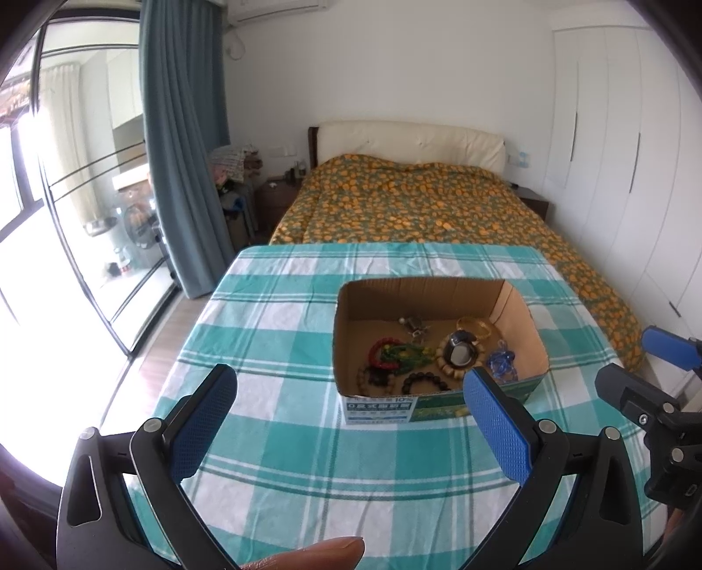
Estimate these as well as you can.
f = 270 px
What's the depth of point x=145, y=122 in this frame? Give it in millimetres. 994 millimetres
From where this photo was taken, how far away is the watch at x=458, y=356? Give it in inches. 15.4 inches
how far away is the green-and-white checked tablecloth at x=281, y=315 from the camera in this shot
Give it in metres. 0.507 metres
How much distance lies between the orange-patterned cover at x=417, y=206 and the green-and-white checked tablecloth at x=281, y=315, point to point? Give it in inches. 55.6 inches
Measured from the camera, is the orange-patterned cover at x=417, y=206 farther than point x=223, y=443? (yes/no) yes
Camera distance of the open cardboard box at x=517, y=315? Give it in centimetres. 38.4 centimetres
